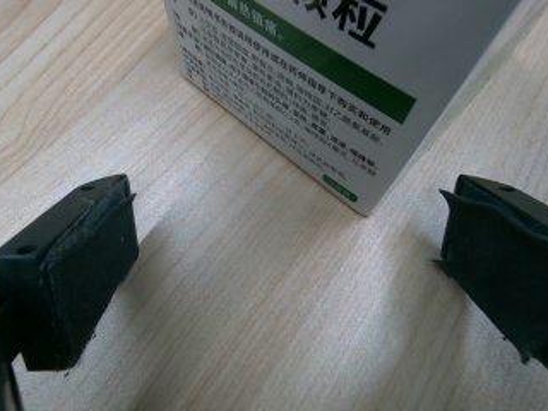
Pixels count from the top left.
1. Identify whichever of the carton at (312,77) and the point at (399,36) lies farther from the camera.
Probably the carton at (312,77).
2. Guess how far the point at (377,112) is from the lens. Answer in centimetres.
Approximately 7.1 centimetres.
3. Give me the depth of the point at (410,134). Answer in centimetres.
7.1 centimetres, roughly.
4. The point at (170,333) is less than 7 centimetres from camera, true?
No.
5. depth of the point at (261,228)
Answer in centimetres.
Looks like 10.4 centimetres.
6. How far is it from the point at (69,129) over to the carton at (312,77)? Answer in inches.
That's roughly 3.2 inches.
